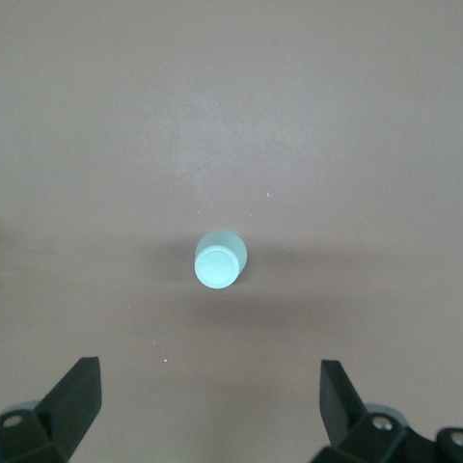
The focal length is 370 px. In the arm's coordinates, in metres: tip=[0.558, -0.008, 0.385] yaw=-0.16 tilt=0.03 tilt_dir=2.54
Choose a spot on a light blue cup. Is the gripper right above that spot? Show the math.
Light blue cup: pixel (220, 251)
Where the gripper would land: (234, 255)
Error right in the picture ≈ -0.018 m
Error up in the picture ≈ 0.005 m
Picture right, in the arm's axes = (cos(yaw), sin(yaw)) = (cos(-0.16), sin(-0.16)) = (0.987, -0.159)
Picture up, in the arm's axes = (-sin(yaw), cos(yaw)) = (0.159, 0.987)
Move = error right × picture right + error up × picture up = -0.018 × (0.987, -0.159) + 0.005 × (0.159, 0.987) = (-0.017, 0.008) m
Target = tip + move = (0.558, -0.008) + (-0.017, 0.008) = (0.541, 0.000) m
Length of the move = √((-0.017)² + 0.008²) = 0.019 m
Lined up (within 0.02 m)? 0.019 < 0.02, so yes
